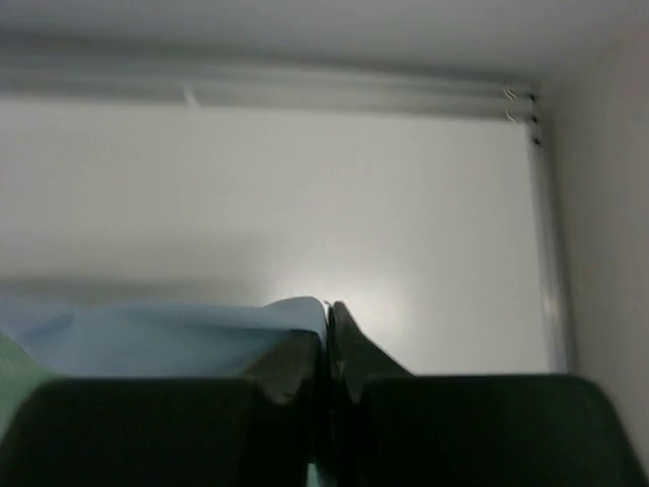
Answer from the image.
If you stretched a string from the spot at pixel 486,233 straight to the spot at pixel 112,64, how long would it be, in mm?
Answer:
Around 439 mm, point to point.
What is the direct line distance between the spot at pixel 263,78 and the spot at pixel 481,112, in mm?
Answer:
Straight line: 268 mm.
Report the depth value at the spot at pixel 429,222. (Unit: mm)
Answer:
It's roughly 452 mm from the lens.
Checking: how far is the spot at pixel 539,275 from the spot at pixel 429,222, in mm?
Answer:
Around 161 mm.
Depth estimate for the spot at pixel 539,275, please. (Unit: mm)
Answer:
Approximately 485 mm.
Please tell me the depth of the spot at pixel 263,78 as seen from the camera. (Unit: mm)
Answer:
Depth: 429 mm.
